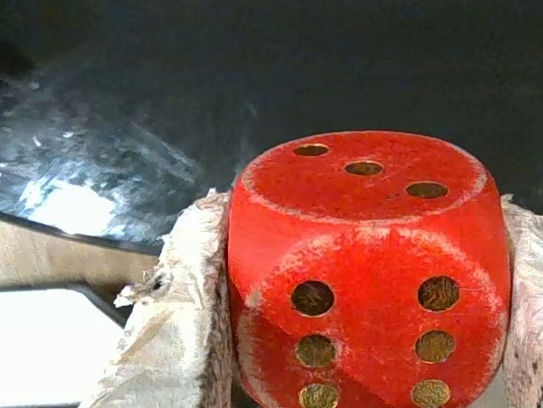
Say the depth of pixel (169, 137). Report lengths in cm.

About 27.6 cm

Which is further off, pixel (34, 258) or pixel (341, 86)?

Pixel (34, 258)

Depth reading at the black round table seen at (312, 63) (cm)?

About 27.1 cm

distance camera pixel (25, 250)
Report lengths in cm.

About 75.6 cm

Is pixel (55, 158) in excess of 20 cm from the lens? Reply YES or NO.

YES

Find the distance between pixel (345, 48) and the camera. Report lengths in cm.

About 27.0 cm

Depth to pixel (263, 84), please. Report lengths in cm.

About 27.3 cm

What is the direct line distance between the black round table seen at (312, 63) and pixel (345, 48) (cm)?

About 1.7 cm

